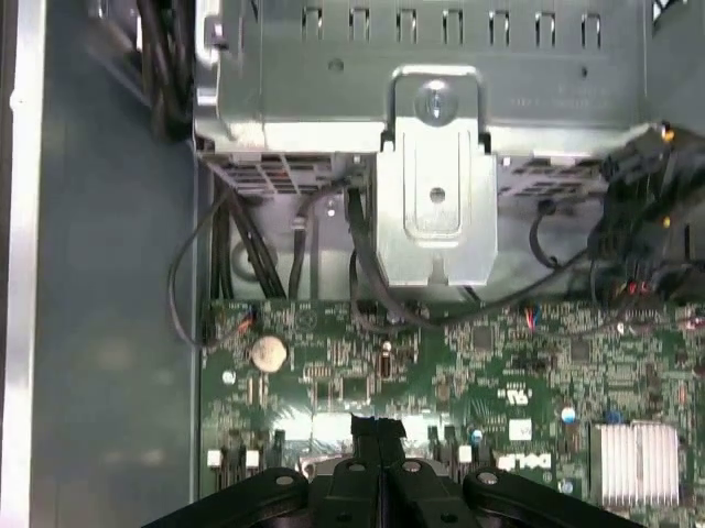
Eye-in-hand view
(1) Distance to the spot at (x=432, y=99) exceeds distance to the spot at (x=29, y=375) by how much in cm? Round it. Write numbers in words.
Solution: Seven centimetres.
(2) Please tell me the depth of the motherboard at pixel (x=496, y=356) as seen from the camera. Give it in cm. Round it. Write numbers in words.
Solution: Twenty-six centimetres.
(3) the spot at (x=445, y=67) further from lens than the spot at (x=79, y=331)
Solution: Yes.
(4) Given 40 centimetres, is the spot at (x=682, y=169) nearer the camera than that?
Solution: Yes.
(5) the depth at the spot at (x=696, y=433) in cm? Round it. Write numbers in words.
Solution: Twenty-six centimetres.
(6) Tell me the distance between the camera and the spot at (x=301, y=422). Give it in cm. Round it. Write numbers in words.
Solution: Twenty-five centimetres.
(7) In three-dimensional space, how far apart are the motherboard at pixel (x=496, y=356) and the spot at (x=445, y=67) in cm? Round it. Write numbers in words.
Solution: Sixteen centimetres.
